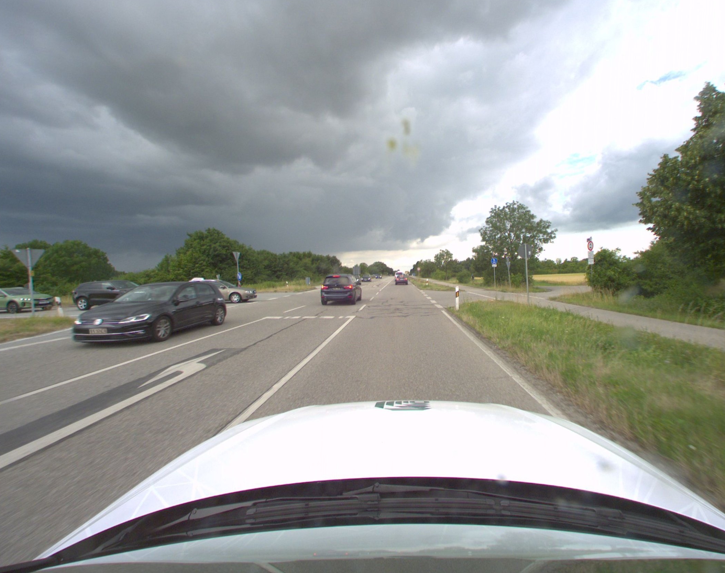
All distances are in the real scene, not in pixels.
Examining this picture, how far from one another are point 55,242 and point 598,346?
61236 millimetres

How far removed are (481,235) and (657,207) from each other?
2412 centimetres

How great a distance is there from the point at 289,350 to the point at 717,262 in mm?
18049

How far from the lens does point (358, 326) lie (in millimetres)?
10289

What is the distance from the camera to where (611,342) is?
5686 millimetres

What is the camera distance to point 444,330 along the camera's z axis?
8946 millimetres

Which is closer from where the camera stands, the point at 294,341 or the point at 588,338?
the point at 588,338

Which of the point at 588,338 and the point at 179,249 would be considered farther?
the point at 179,249

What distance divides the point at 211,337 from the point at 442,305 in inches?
418

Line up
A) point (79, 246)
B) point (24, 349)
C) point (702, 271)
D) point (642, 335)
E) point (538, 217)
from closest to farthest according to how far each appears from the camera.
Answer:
point (642, 335) → point (24, 349) → point (702, 271) → point (538, 217) → point (79, 246)

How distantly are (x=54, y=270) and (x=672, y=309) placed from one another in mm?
60776

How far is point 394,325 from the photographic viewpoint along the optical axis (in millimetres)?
10177

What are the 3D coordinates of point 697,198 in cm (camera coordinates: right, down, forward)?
(1203, -311, 1064)

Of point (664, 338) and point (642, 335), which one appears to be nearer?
point (642, 335)

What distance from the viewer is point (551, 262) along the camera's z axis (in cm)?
3085

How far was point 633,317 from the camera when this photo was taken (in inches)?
403

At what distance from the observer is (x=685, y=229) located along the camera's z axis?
9735mm

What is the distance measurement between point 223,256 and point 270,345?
48544mm

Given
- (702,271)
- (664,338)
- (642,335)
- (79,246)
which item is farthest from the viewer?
(79,246)

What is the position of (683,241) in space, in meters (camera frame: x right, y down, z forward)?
(11.76, -1.60, 10.96)

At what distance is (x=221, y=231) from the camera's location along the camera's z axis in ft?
180

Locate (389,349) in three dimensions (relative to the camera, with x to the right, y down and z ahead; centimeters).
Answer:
(59, 128, 691)

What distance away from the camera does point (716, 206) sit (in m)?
9.18
